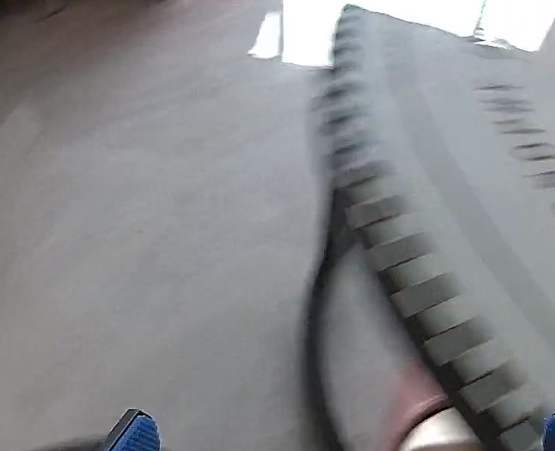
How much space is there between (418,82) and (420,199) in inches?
4.12

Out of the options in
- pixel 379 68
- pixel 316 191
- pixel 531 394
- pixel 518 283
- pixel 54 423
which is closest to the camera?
pixel 531 394

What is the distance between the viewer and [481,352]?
0.172 metres

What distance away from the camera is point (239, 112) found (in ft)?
3.008

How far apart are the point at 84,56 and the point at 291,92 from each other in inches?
22.39

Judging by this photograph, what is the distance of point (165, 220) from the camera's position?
75.2 cm

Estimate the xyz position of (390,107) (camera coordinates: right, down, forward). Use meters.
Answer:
(0.064, -0.070, 0.267)

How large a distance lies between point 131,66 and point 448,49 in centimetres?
90.0

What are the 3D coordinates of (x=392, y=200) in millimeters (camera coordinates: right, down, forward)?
(55, -13, 222)

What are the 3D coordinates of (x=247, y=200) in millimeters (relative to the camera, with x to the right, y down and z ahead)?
(-50, -42, 774)

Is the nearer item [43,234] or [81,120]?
[43,234]

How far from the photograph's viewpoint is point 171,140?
87.0 centimetres

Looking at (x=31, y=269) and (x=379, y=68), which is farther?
(x=31, y=269)

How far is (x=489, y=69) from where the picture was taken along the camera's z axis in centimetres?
30.3

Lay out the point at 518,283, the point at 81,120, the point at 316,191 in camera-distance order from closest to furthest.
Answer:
the point at 518,283, the point at 316,191, the point at 81,120

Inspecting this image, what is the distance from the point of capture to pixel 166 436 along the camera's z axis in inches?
21.39

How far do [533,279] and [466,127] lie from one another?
0.105 m

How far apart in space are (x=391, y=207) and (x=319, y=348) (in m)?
0.418

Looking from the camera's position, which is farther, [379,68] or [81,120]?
[81,120]

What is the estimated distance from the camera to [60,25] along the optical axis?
1.215m

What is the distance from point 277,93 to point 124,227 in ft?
1.380

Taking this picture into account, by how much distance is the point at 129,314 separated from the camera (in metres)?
0.650

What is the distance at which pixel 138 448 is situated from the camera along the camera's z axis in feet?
0.323
